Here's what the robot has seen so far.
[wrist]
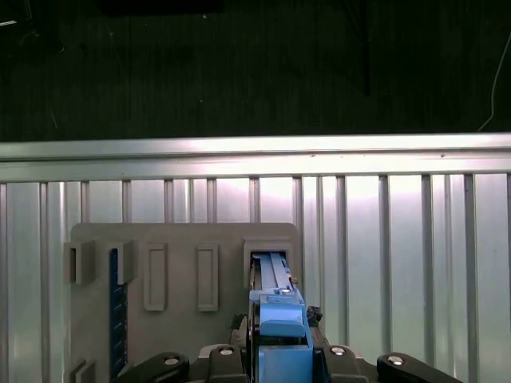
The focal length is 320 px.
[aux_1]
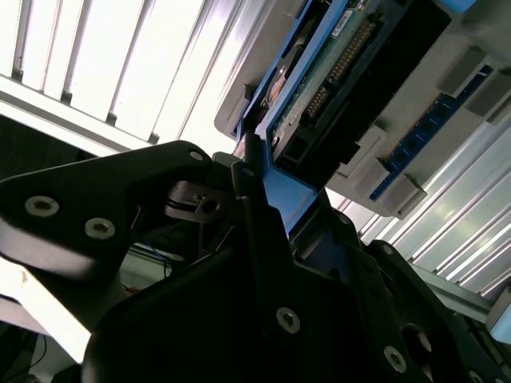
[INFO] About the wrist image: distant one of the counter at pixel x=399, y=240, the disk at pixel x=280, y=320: The counter
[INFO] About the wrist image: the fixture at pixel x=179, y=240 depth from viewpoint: 28.2 cm
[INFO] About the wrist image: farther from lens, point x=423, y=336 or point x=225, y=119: Point x=225, y=119
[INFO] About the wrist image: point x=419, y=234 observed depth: 29.0 cm
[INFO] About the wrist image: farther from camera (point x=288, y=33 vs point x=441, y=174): Point x=288, y=33
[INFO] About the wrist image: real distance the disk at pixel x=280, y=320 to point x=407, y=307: 21.6 cm
